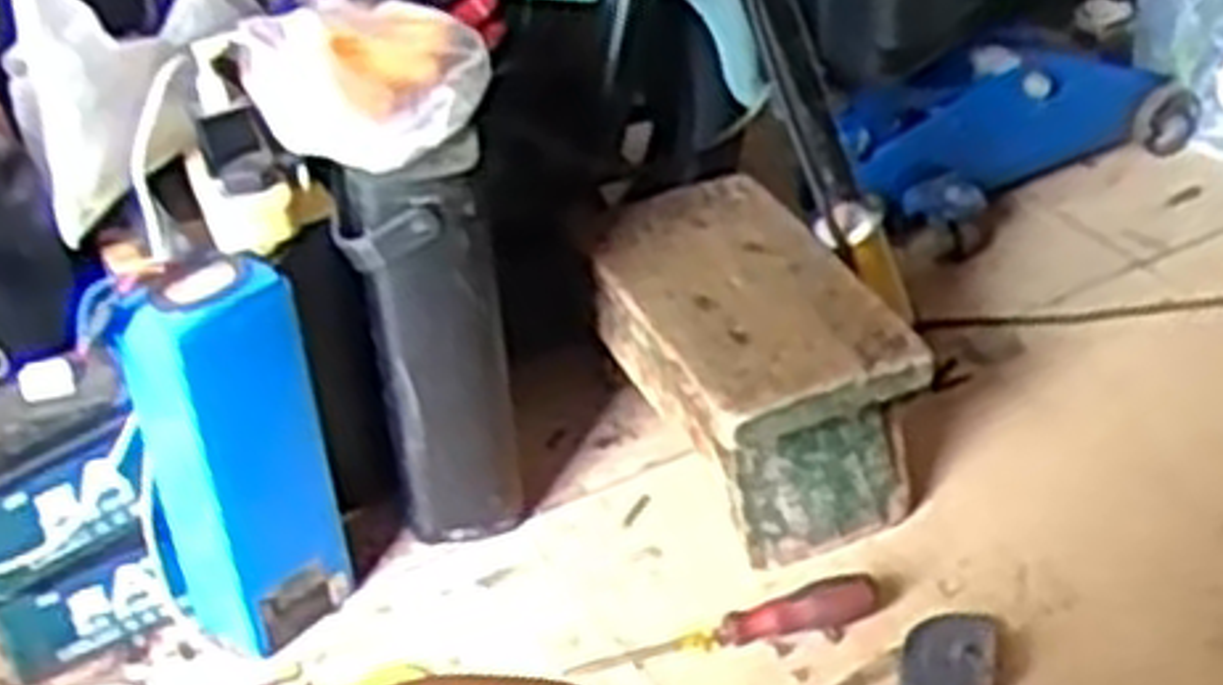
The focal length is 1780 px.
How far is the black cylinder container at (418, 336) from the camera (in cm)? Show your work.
Opposite edges: (405, 167), (461, 541)
Actual size: about 25.9 cm
Apparent size = sqrt((461 - 405)^2 + (541 - 167)^2) = 378 px
Depth = focal length * actual size / apparent size = 1780 * 25.9 / 378 = 122.0 cm
